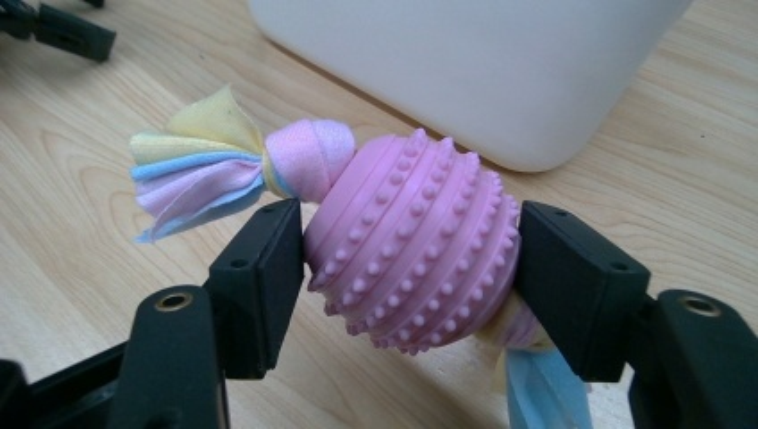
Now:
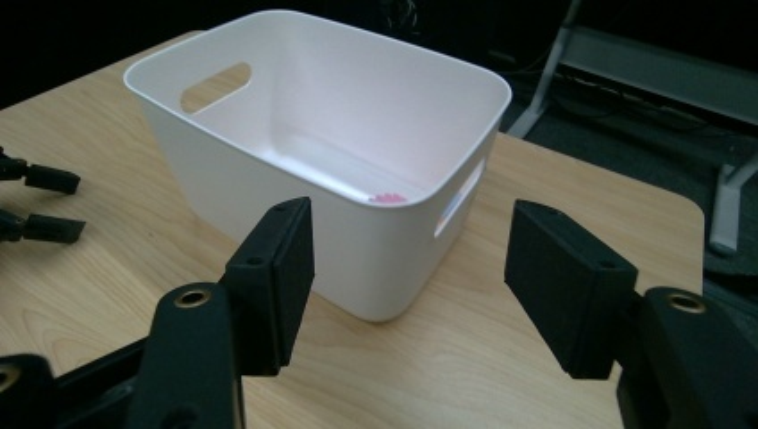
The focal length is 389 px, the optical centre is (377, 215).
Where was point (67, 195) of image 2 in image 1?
[92, 9]
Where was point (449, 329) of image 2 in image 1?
[629, 194]
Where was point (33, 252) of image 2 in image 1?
[53, 69]
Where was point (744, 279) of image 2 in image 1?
out of view
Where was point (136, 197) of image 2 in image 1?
[181, 16]
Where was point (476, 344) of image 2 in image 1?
[673, 216]
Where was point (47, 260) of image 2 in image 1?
[71, 78]
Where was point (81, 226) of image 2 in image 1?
[110, 36]
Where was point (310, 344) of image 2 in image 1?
hidden
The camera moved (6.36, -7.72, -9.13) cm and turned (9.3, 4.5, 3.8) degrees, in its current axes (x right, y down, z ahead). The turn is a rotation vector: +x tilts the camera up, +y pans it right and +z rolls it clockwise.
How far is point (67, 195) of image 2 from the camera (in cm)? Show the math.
In image 1: (92, 9)
Lens distortion: small
With the camera's turn undone = (92, 9) rotated by (-9.3, -4.5, -3.8) degrees = (53, 94)
Parallax in y = 94 - 195 = -101 px
Pixels from centre = 94 - 215 = -121 px
Depth = (focal length * move down - pixels from centre * move ahead) / parallax = (389 * (-7.72) - (-121) * (-9.13)) / (-101) = (-3003.08 - 1104.73) / (-101) = -4107.81 / (-101) = 40.7 cm
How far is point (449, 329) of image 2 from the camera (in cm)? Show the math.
In image 1: (629, 194)
Lens distortion: small
With the camera's turn undone = (629, 194) rotated by (-9.3, -4.5, -3.8) degrees = (588, 242)
Parallax in x = 588 - 449 = 139 px
Pixels from centre = 588 - 377 = 211 px
Depth = (focal length * move right - pixels from centre * move ahead) / parallax = (389 * 6.36 - 211 * (-9.13)) / 139 = (2474.04 - (-1926.43)) / 139 = 4400.47 / 139 = 31.7 cm
